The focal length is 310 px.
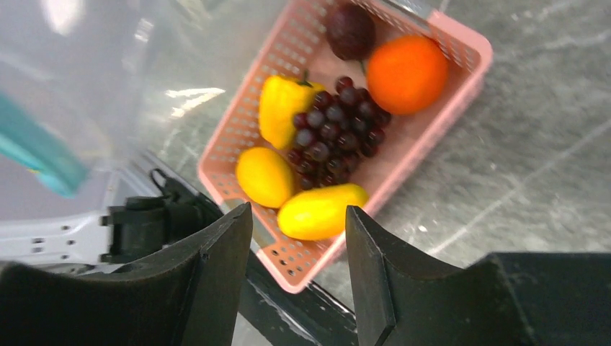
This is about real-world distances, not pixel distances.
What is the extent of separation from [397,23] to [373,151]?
0.441 feet

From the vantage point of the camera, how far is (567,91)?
276 millimetres

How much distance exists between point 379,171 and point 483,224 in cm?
12.0

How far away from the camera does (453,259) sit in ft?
1.060

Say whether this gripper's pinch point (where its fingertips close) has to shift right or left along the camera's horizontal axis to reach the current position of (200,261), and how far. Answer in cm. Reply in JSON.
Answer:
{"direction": "left", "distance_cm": 2.3}

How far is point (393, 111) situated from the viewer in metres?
0.310

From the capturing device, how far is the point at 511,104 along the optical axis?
298 mm

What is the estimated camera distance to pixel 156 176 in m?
0.570

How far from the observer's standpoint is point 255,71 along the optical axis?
36.3 cm

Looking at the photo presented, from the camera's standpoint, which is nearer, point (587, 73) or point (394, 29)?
point (587, 73)

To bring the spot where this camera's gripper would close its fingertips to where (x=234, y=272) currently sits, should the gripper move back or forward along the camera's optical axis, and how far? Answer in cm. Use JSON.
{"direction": "back", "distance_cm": 3.4}

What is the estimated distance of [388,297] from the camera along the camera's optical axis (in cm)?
6.7

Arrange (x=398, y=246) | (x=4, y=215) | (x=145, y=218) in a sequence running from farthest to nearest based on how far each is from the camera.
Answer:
(x=4, y=215) → (x=145, y=218) → (x=398, y=246)

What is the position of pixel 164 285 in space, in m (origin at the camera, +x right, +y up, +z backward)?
(-0.029, -0.023, -0.062)

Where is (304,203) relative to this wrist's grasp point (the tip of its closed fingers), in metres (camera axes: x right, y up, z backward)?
(-0.002, -0.017, -0.200)

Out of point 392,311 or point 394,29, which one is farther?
point 394,29

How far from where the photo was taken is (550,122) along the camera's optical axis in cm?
28.2

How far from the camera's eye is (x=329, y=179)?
0.366 metres

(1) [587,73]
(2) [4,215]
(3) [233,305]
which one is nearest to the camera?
(3) [233,305]

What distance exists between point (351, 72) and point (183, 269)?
0.351 meters

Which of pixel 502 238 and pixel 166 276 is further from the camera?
pixel 502 238

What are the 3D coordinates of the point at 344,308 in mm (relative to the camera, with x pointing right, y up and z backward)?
(41, -169, -387)

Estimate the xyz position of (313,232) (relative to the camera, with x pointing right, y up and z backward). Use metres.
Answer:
(0.002, -0.068, -0.351)

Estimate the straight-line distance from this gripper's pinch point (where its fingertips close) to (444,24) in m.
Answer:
0.206

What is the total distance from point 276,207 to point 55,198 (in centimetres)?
52.3

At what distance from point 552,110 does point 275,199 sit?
297mm

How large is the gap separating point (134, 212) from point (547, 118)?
0.471 m
